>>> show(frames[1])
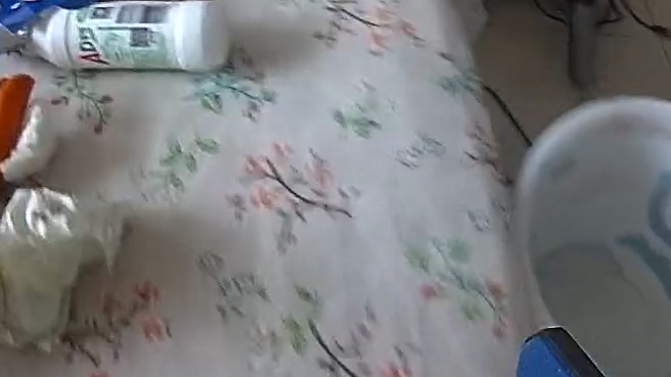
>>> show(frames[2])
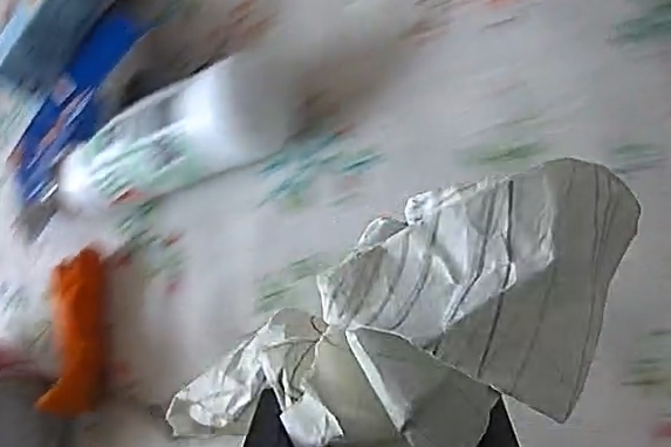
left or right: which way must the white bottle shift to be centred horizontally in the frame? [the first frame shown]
right
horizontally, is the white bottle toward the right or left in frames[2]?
left
